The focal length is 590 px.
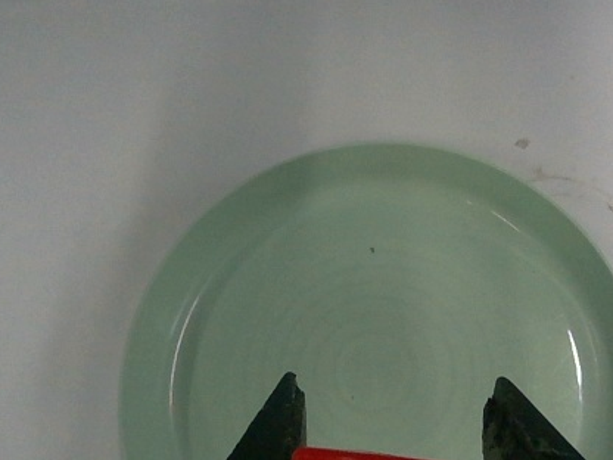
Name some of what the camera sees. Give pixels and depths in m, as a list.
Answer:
- green plate [382, 294]: 0.237 m

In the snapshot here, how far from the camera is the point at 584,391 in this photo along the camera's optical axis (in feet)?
0.666

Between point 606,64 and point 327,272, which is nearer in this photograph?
point 327,272

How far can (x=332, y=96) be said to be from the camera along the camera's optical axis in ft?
0.973

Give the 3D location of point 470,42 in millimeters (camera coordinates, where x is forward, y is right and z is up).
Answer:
(300, 84, 96)

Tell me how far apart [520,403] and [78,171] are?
26.4 cm

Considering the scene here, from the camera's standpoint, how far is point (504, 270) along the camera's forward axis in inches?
9.09

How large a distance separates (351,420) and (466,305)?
2.48 inches

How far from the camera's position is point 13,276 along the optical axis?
0.276 m

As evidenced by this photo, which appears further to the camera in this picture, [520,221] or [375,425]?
[520,221]

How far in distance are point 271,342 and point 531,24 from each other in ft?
0.683

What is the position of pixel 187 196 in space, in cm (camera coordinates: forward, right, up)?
(28.1, -5.5, 1.5)

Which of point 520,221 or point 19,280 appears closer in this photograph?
point 520,221

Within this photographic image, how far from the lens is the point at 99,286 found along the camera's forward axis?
264mm

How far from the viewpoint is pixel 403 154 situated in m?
0.255

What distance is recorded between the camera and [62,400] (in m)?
0.240

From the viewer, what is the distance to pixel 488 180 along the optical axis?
243 mm

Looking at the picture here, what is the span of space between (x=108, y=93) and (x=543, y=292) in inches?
9.55
